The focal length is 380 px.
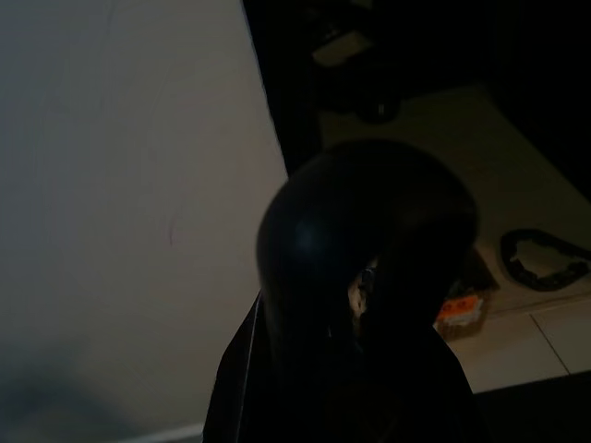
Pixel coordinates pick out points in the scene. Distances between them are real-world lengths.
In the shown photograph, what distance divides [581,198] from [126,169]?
116.0 centimetres

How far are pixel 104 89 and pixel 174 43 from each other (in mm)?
56

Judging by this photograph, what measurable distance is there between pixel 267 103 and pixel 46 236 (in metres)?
0.231

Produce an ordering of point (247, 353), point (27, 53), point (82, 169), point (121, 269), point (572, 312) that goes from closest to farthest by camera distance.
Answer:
point (247, 353) < point (27, 53) < point (82, 169) < point (121, 269) < point (572, 312)

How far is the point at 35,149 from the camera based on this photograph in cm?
26.7

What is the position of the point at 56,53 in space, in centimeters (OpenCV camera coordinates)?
(-14.1, -9.8, 22.3)

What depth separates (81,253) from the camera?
13.67 inches

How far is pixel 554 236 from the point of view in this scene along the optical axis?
0.943m

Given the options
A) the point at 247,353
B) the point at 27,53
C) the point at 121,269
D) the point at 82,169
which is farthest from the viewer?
the point at 121,269

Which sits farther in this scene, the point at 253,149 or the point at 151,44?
the point at 253,149

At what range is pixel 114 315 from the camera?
42.1 cm

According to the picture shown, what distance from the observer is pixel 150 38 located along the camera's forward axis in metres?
0.222

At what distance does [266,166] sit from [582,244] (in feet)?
3.160

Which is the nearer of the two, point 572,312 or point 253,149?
point 253,149

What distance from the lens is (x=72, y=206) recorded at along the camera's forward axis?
30.7 cm

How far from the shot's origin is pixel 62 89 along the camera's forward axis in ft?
0.782

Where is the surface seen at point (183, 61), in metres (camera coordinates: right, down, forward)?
(-0.069, -0.099, 0.235)

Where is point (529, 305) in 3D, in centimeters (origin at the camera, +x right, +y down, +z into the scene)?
(53.8, 20.1, 84.3)

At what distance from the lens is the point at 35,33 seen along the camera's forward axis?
214 mm

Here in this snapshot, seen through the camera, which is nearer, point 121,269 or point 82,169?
point 82,169

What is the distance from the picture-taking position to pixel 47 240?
1.086 ft

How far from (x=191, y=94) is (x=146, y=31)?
0.149 ft

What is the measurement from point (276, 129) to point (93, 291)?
0.267 m
